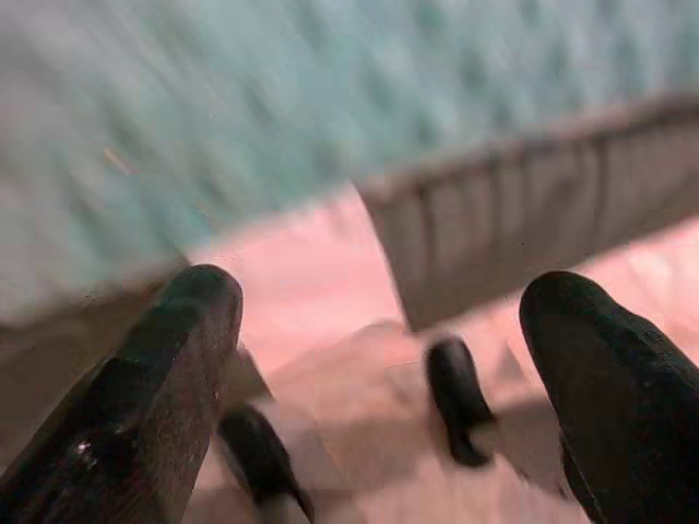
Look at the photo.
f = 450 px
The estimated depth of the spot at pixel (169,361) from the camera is 0.065 m.
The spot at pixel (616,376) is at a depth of 0.068 m.
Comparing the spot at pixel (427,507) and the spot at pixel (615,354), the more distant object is the spot at pixel (427,507).
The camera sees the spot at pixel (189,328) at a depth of 0.074 m.
